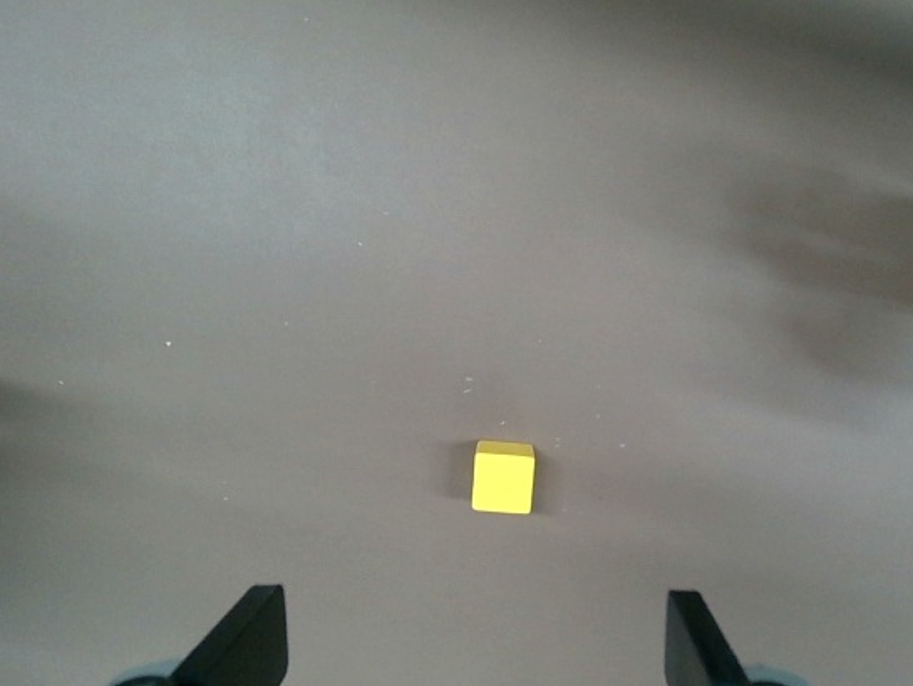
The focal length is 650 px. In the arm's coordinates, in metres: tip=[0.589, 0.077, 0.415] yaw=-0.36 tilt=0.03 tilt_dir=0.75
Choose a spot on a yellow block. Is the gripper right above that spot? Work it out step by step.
Yellow block: at (505, 468)
Going straight down, the gripper lands at: (502, 394)
Error right in the picture ≈ 0.002 m
Error up in the picture ≈ -0.057 m
Picture right, in the arm's axes = (cos(yaw), sin(yaw)) = (cos(-0.36), sin(-0.36)) = (0.936, -0.352)
Picture up, in the arm's axes = (-sin(yaw), cos(yaw)) = (0.352, 0.936)
Move = error right × picture right + error up × picture up = 0.002 × (0.936, -0.352) + (-0.057) × (0.352, 0.936) = (-0.018, -0.054) m
Target = tip + move = (0.589, 0.077) + (-0.018, -0.054) = (0.571, 0.023) m
Distance to move = √((-0.018)² + (-0.054)²) = 0.057 m
Lined up (within 0.02 m)? 0.057 ≥ 0.02, so no
